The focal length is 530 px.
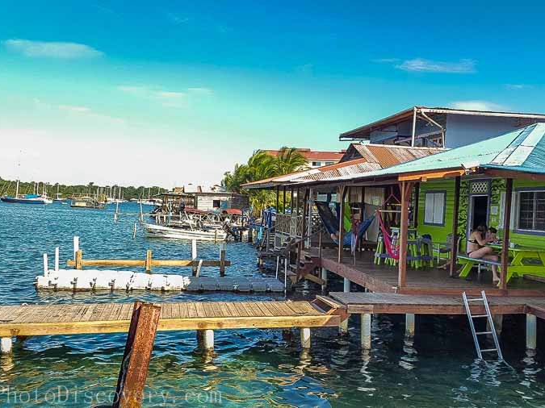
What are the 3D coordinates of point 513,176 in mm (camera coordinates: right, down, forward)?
(4213, -473, 9283)

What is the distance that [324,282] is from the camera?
56.8 ft

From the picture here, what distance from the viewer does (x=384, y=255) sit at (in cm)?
1323

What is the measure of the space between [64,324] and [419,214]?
40.8 feet

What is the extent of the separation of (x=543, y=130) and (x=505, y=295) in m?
3.94

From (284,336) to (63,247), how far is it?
2508 cm

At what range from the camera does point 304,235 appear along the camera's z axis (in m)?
19.2

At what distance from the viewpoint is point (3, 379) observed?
28.6 ft

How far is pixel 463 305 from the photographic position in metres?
9.80

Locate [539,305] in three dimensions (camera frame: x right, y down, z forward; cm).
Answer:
(495, 187, 980)

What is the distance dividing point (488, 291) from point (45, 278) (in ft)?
42.5

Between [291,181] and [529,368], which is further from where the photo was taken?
[291,181]

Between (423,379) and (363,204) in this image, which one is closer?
(423,379)

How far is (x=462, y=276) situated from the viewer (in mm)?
12530

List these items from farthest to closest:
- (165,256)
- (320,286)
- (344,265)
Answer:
(165,256) → (320,286) → (344,265)

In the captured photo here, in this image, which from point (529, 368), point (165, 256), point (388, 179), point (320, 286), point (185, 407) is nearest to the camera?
point (185, 407)

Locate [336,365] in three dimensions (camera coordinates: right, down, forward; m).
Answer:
(1.16, 2.94, 9.69)

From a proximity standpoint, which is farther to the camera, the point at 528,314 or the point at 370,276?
the point at 370,276

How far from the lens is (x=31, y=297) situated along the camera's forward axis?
15973 mm

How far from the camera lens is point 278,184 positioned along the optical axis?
69.7 feet

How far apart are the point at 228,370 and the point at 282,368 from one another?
0.97 m

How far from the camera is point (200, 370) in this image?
31.1 ft

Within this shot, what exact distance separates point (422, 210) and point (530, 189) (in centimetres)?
541
